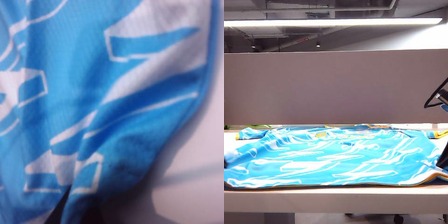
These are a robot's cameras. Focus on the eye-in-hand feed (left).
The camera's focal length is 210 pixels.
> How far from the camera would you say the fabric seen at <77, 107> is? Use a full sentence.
From the viewpoint of this photo, the fabric seen at <77, 107> is 10.7 centimetres away.
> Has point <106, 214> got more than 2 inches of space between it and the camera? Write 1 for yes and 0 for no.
1
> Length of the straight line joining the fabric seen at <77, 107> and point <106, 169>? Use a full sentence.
The 3D distance between the fabric seen at <77, 107> and point <106, 169> comes to 3.5 centimetres.
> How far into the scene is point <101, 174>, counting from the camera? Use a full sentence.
Along the camera's viewing axis, point <101, 174> is 9.2 centimetres out.
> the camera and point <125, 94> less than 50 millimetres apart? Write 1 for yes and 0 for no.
0
